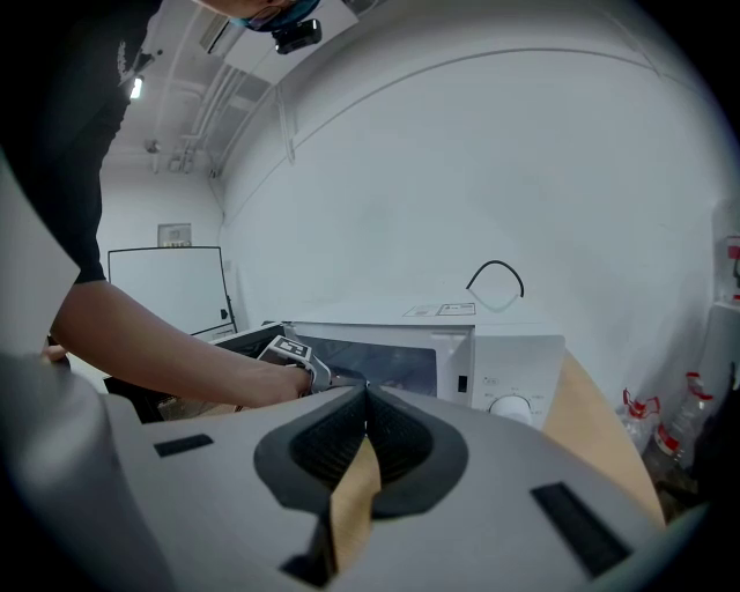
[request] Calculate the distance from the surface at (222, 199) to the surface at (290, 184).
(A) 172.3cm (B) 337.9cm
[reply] A
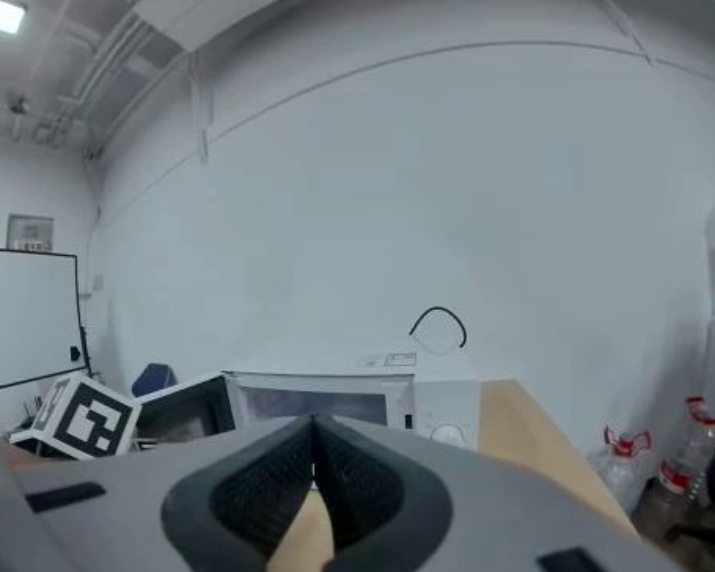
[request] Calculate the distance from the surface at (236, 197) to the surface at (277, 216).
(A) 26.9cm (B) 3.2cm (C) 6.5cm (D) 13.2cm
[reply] A
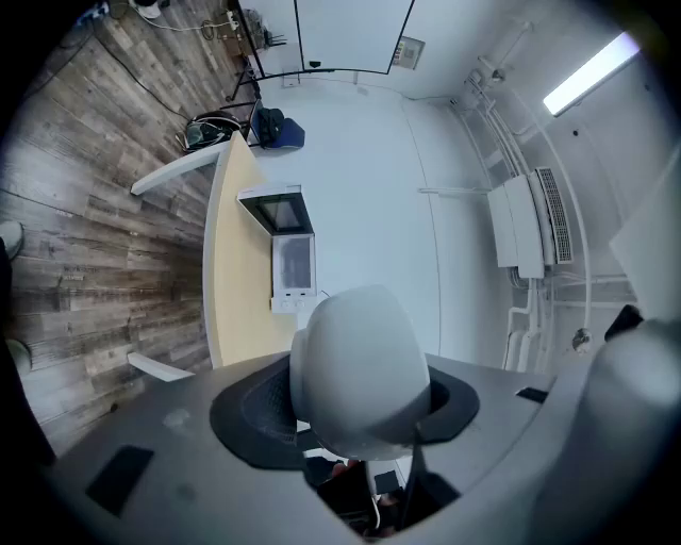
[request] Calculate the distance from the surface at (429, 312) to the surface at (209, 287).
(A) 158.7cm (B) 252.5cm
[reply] A
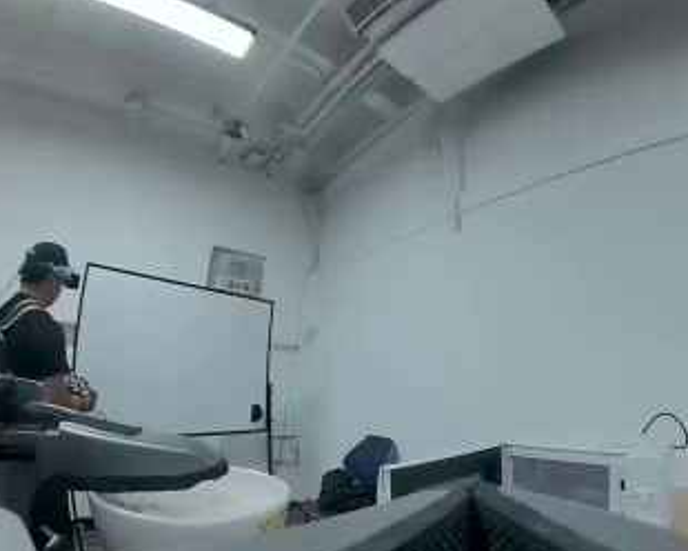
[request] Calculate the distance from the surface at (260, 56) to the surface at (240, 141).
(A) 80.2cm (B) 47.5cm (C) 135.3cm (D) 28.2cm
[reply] A
